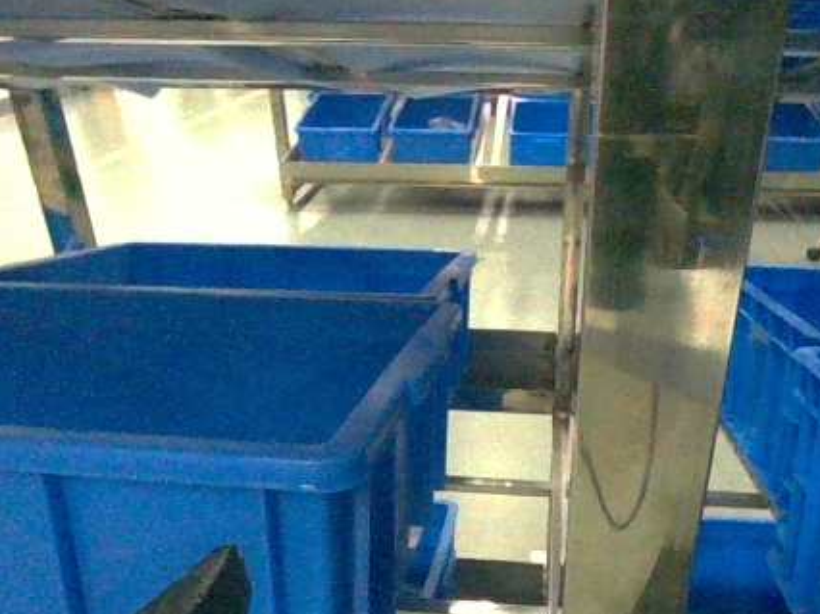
- the blue box at column 133, row 482 distance along gripper axis: 20.0 centimeters
- fingertip-to-blue box at column 133, row 482 lateral offset: Left by 16.9 centimeters
